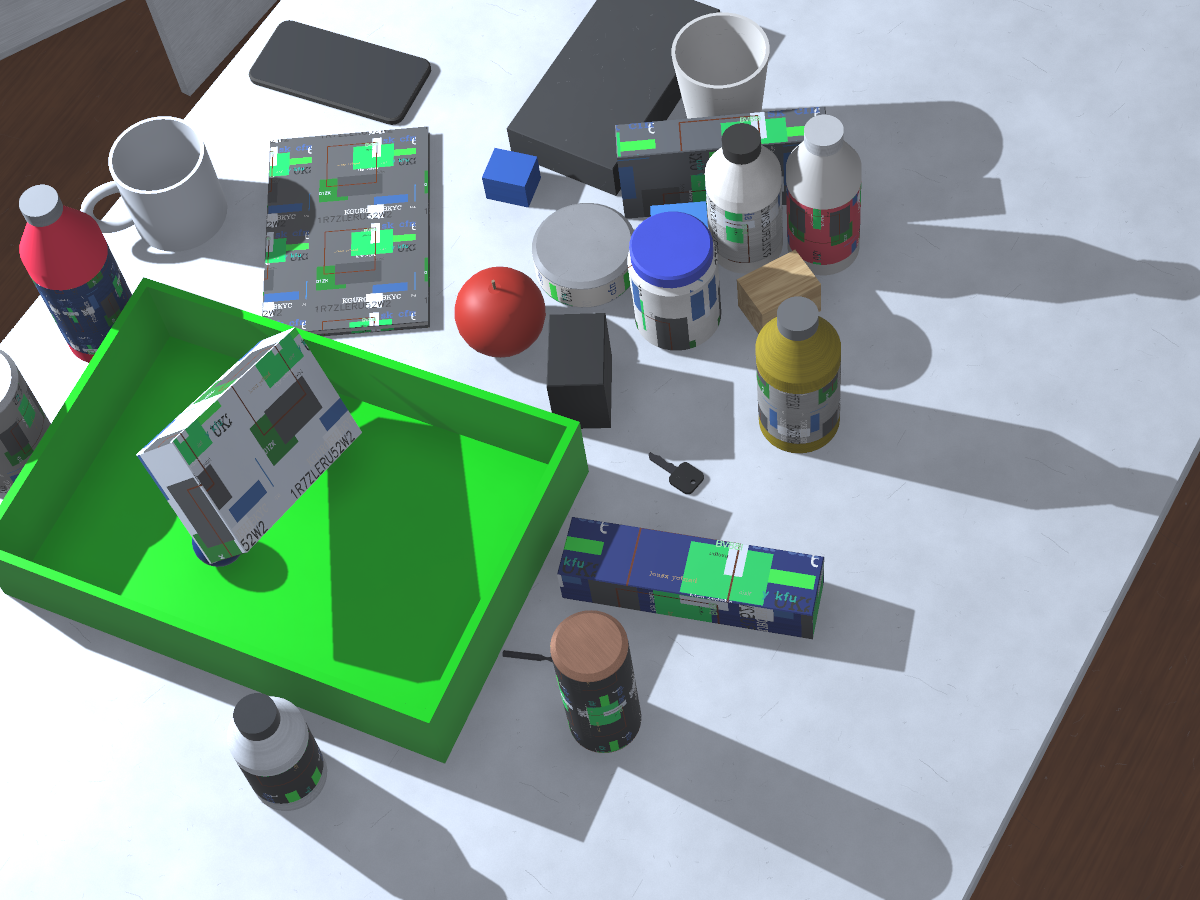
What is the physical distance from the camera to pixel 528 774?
5.130 ft

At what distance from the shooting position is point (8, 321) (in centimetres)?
267.3

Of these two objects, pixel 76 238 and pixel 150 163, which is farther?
pixel 150 163

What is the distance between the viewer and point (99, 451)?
173.0cm

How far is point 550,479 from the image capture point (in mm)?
1598

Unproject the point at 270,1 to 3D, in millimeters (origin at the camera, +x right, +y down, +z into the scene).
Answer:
(-437, -595, 2883)

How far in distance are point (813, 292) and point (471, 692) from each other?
420 mm

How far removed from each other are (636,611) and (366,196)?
45.1 cm

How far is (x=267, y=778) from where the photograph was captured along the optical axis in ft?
4.956

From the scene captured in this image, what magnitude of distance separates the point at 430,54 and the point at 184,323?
34.9 centimetres

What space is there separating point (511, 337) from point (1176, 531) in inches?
39.49

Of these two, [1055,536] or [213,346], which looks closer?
[1055,536]

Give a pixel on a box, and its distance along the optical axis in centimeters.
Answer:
(692, 577), 158.6 centimeters

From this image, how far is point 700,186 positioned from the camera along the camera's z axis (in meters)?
1.768

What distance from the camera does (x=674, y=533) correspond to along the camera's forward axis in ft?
5.266

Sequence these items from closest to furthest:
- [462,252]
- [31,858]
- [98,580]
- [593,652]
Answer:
[593,652]
[31,858]
[98,580]
[462,252]

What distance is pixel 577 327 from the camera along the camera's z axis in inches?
65.92

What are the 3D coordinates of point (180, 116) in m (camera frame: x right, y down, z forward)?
(-0.543, -0.432, 2.813)

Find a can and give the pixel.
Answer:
(596, 680)
